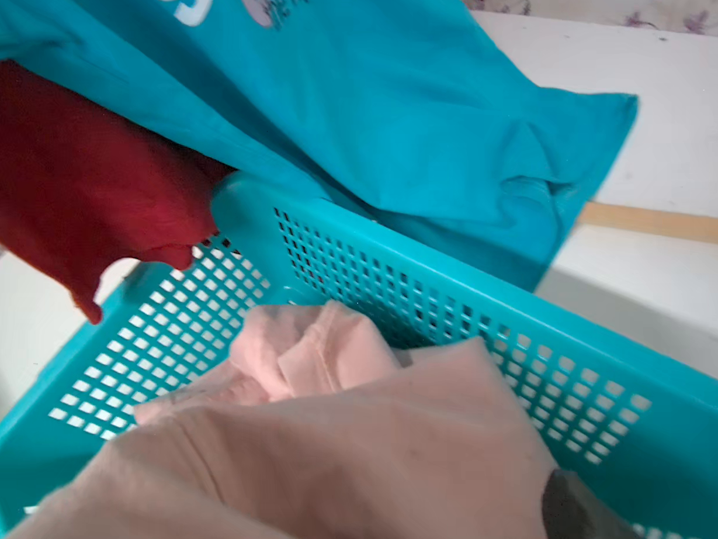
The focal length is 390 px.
Operator: Distance, please: fingertips to the turquoise t-shirt seen at x=285, y=44. Use millimetres. No need to be exact.
Robot: Distance from the claw tips to the turquoise t-shirt seen at x=285, y=44 is estimated at 245mm.
